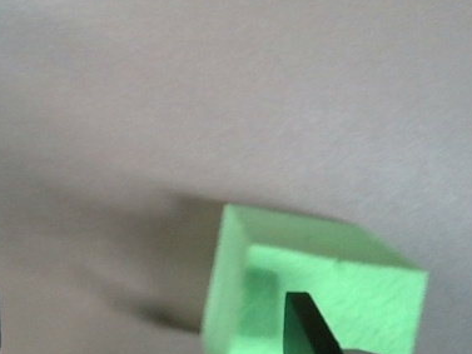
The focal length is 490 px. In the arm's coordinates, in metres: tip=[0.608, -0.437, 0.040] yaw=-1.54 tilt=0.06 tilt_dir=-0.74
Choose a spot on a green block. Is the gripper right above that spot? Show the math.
Green block: at (364, 287)
Spot straight below the gripper: (144, 272)
Error right in the picture ~ 0.070 m
Error up in the picture ~ 0.013 m (measured in the arm's xy plane; from this camera angle, the point appears below the landing spot)
Picture right, in the arm's axes = (cos(yaw), sin(yaw)) = (cos(-1.54), sin(-1.54)) = (0.031, -1.000)
Picture up, in the arm's axes = (-sin(yaw), cos(yaw)) = (1.000, 0.031)
Move = error right * picture right + error up * picture up = 0.070 * (0.031, -1.000) + 0.013 * (1.000, 0.031) = (0.015, -0.070) m
Target = tip + move = (0.608, -0.437) + (0.015, -0.070) = (0.623, -0.507) m
Length of the move = sqrt(0.015**2 + (-0.070)**2) = 0.072 m
Lined up (within 0.02 m)? 0.072 >= 0.02, so no
